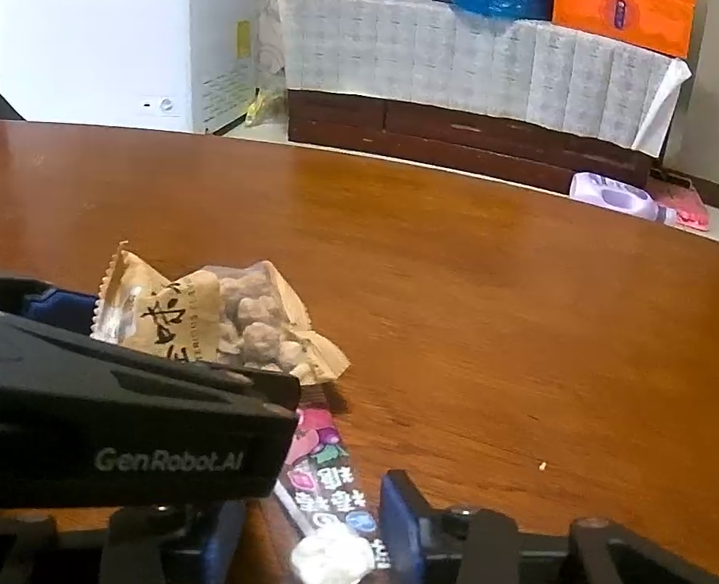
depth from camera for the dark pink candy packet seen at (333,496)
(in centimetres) 17.6 cm
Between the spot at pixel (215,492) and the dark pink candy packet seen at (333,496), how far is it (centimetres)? 7.5 cm
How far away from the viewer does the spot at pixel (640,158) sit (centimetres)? 167.4 cm
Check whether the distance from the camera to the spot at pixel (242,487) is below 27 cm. yes
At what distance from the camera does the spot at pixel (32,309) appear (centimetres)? 18.5 cm
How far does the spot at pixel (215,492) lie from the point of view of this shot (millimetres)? 108 mm
